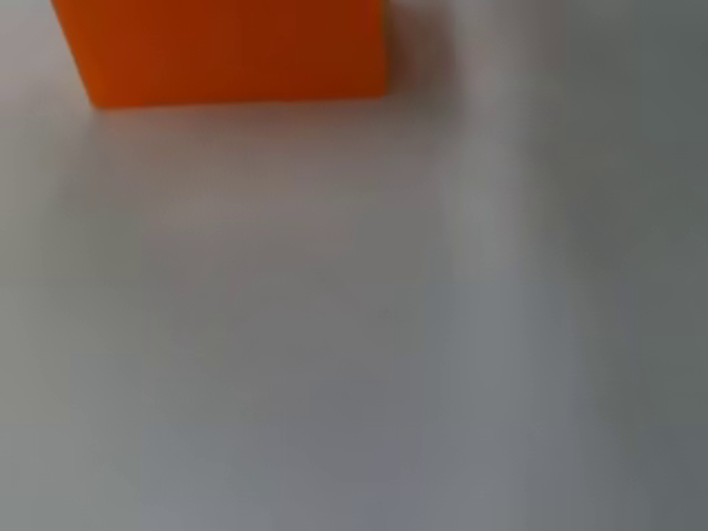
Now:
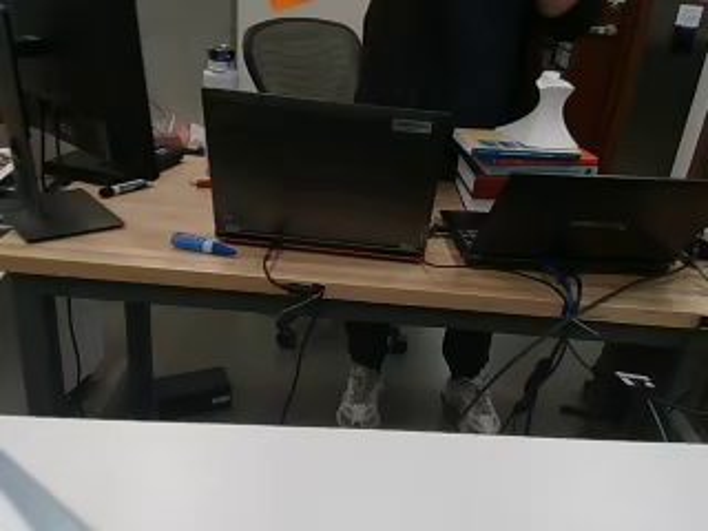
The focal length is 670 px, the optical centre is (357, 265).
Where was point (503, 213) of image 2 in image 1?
out of view
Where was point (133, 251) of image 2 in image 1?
out of view
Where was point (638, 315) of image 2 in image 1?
out of view
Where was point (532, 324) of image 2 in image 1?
out of view
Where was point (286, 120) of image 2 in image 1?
out of view
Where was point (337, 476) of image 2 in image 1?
out of view
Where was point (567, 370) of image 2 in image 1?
out of view
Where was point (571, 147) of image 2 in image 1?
out of view
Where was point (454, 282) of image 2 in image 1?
out of view
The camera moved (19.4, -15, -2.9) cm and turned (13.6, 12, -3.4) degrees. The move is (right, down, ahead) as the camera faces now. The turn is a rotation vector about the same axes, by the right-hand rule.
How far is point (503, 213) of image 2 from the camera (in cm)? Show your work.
Same point in image 1: out of view, so can't triangulate
Depth by eye ≈ 102.3 cm
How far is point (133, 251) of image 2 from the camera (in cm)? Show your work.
Same point in image 1: out of view, so can't triangulate
Depth by eye ≈ 108.9 cm
